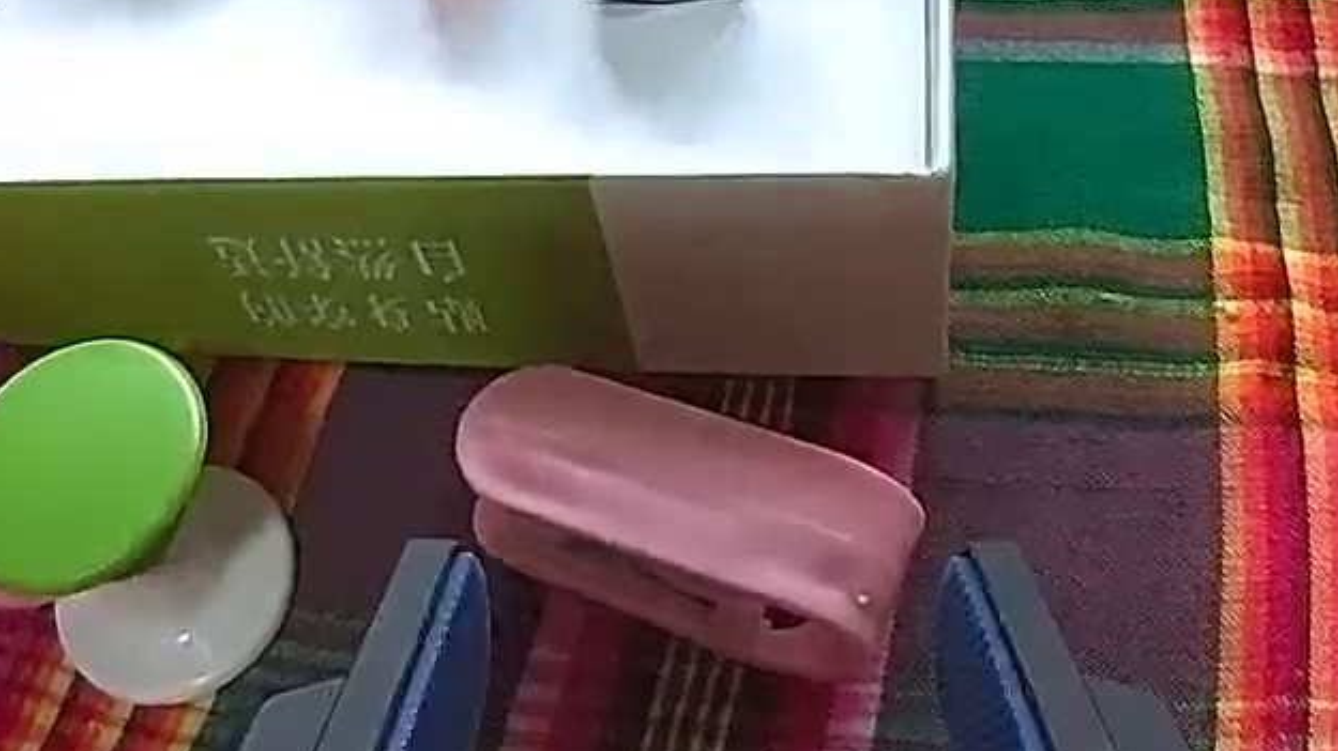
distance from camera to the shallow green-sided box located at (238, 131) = 8 inches
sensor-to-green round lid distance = 5 inches
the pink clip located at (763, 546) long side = 2 inches
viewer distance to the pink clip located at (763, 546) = 5 inches
